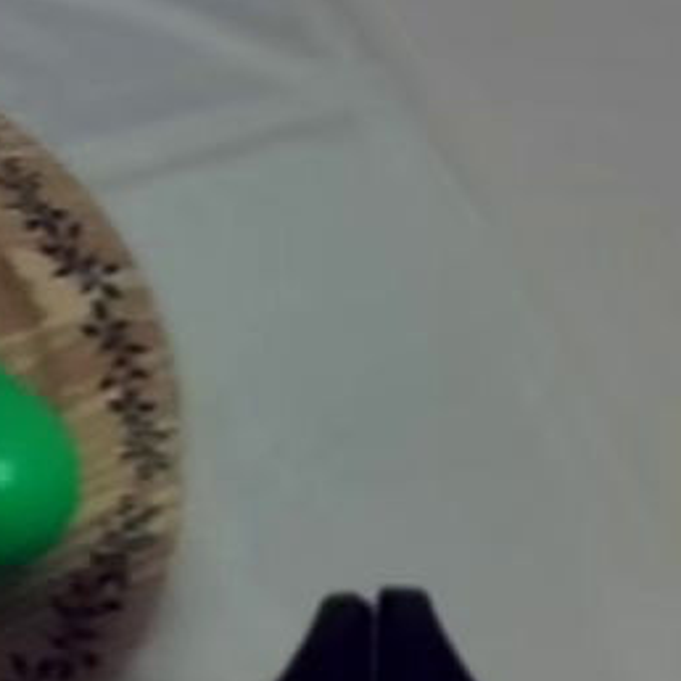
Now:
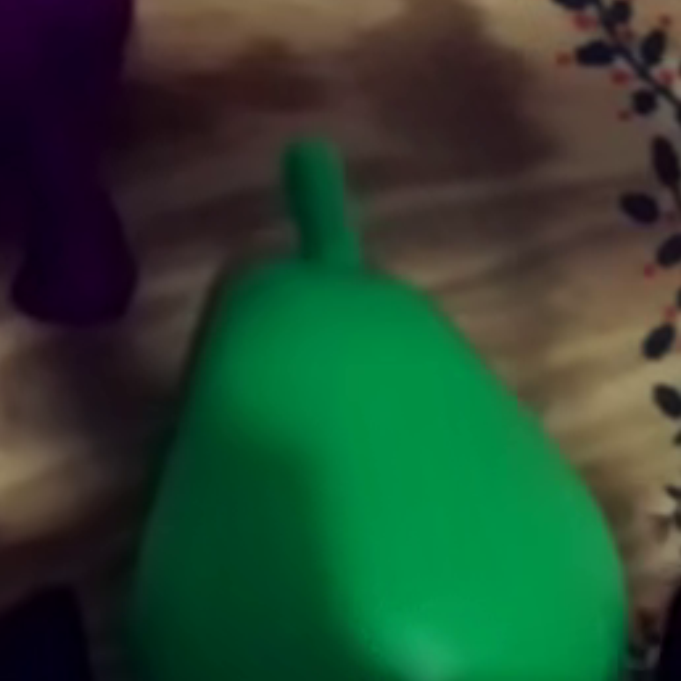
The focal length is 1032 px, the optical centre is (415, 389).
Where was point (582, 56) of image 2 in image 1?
[57, 273]
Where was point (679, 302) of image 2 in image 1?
[114, 365]
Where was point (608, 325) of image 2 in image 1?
[84, 379]
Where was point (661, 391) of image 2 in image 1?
[112, 402]
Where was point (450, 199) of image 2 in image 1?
[10, 339]
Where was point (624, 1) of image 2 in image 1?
[74, 246]
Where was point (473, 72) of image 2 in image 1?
[14, 288]
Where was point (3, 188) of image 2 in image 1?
out of view
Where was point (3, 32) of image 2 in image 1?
out of view
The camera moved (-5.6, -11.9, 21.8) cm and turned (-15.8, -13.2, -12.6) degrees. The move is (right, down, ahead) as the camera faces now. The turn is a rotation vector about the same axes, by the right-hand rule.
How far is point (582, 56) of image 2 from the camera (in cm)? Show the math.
Same point in image 1: (57, 273)
Lens distortion: too large to triangulate
Depth by eye: about 16.4 cm
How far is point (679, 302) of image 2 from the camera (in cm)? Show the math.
Same point in image 1: (114, 365)
Lens distortion: too large to triangulate
Depth by eye: about 16.9 cm
